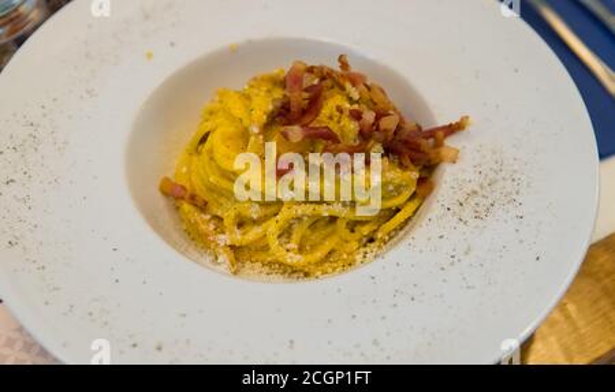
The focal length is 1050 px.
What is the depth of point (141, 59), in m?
0.50
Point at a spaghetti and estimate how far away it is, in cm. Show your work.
Location: (302, 133)
Edge pixels: (176, 204), (466, 124)
Span in pixels = √((466 - 176)² + (204 - 124)²) = 301 px
Actual span ≈ 13.8 cm
Depth = focal length × actual span / span in pixels = 1050 × 13.8 / 301 = 48.1 cm
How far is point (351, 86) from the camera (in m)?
0.49
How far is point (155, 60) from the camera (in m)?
0.51
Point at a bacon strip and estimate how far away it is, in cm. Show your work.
Location: (309, 134)
Edge pixels: (282, 133), (338, 137)
Span in pixels = √((338 - 282)² + (137 - 133)²) = 56 px
Actual span ≈ 2.5 cm
Depth = focal length × actual span / span in pixels = 1050 × 2.5 / 56 = 46.9 cm
